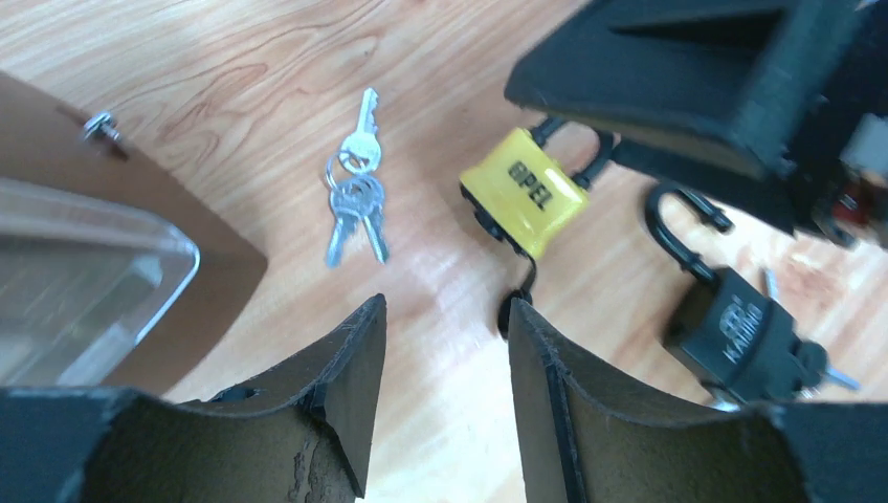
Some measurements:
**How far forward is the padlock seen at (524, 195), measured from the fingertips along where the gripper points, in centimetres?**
About 6.0cm, forward only.

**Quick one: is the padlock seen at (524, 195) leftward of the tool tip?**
no

